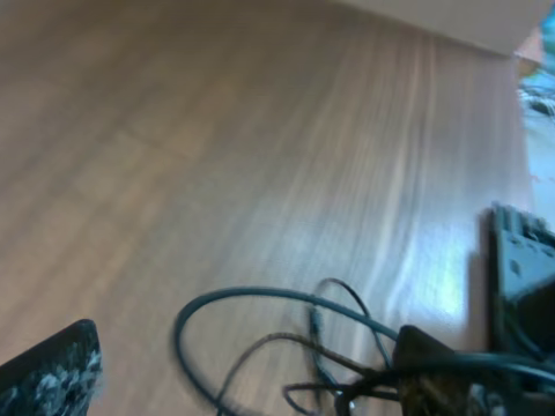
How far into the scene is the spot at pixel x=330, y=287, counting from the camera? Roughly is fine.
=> The spot at pixel x=330, y=287 sits 37 cm from the camera.
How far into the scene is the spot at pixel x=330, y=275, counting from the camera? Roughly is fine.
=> The spot at pixel x=330, y=275 sits 38 cm from the camera.
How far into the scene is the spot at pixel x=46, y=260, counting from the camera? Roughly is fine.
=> The spot at pixel x=46, y=260 sits 33 cm from the camera.
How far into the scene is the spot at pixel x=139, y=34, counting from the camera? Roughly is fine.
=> The spot at pixel x=139, y=34 sits 55 cm from the camera.
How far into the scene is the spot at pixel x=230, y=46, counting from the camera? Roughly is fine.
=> The spot at pixel x=230, y=46 sits 57 cm from the camera.
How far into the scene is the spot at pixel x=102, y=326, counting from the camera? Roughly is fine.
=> The spot at pixel x=102, y=326 sits 31 cm from the camera.
